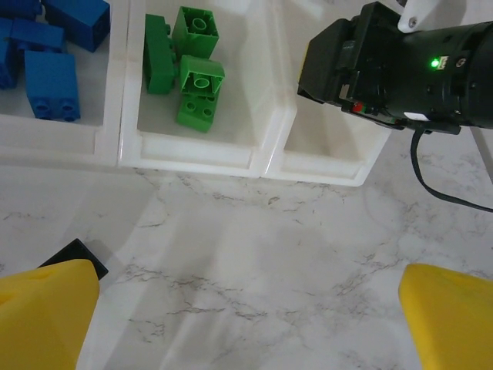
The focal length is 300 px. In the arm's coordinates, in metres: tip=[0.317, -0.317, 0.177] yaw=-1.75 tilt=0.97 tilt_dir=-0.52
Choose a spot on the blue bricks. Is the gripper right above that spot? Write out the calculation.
Blue bricks: pixel (46, 77)
Where the gripper would land: (157, 291)
Offset right in the image ≈ -0.101 m
Offset up in the image ≈ 0.142 m
Image right, in the arm's axes = (cos(yaw), sin(yaw)) = (cos(-1.75), sin(-1.75)) = (-0.178, -0.984)
Image up, in the arm's axes = (-sin(yaw), cos(yaw)) = (0.984, -0.178)
Move = offset right · image right + offset up · image up = -0.101 · (-0.178, -0.984) + 0.142 · (0.984, -0.178) = (0.158, 0.074) m
Goal = tip + move = (0.317, -0.317) + (0.158, 0.074) = (0.475, -0.243) m
Distance to move = √(0.158² + 0.074²) = 0.174 m
Lined up (within 0.02 m)? 0.174 ≥ 0.02, so no
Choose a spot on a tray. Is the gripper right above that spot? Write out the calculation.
Tray: pixel (266, 166)
Where the gripper would land: (157, 291)
Offset right in the image ≈ 0.075 m
Offset up in the image ≈ 0.105 m
Image right, in the arm's axes = (cos(yaw), sin(yaw)) = (cos(-1.75), sin(-1.75)) = (-0.178, -0.984)
Image up, in the arm's axes = (-sin(yaw), cos(yaw)) = (0.984, -0.178)
Move = offset right · image right + offset up · image up = 0.075 · (-0.178, -0.984) + 0.105 · (0.984, -0.178) = (0.090, -0.092) m
Goal = tip + move = (0.317, -0.317) + (0.090, -0.092) = (0.407, -0.409) m
Distance to move = √(0.090² + (-0.092)²) = 0.129 m
Lined up (within 0.02 m)? 0.129 ≥ 0.02, so no
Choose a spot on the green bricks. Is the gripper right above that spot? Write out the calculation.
Green bricks: pixel (189, 65)
Where the gripper would land: (157, 291)
Offset right in the image ≈ -0.005 m (measured parallel to the ground, though from here the point appears right of the landing spot)
Offset up in the image ≈ 0.172 m
Image right, in the arm's axes = (cos(yaw), sin(yaw)) = (cos(-1.75), sin(-1.75)) = (-0.178, -0.984)
Image up, in the arm's axes = (-sin(yaw), cos(yaw)) = (0.984, -0.178)
Move = offset right · image right + offset up · image up = -0.005 · (-0.178, -0.984) + 0.172 · (0.984, -0.178) = (0.170, -0.026) m
Goal = tip + move = (0.317, -0.317) + (0.170, -0.026) = (0.487, -0.343) m
Distance to move = √(0.170² + (-0.026)²) = 0.172 m
Lined up (within 0.02 m)? 0.172 ≥ 0.02, so no
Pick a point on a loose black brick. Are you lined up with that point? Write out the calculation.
Loose black brick: pixel (77, 250)
Where the gripper would land: (157, 291)
Offset right in the image ≈ -0.059 m
Offset up in the image ≈ 0.023 m
Image right, in the arm's axes = (cos(yaw), sin(yaw)) = (cos(-1.75), sin(-1.75)) = (-0.178, -0.984)
Image up, in the arm's axes = (-sin(yaw), cos(yaw)) = (0.984, -0.178)
Move = offset right · image right + offset up · image up = -0.059 · (-0.178, -0.984) + 0.023 · (0.984, -0.178) = (0.033, 0.054) m
Goal = tip + move = (0.317, -0.317) + (0.033, 0.054) = (0.350, -0.263) m
Distance to move = √(0.033² + 0.054²) = 0.063 m
Lined up (within 0.02 m)? 0.063 ≥ 0.02, so no
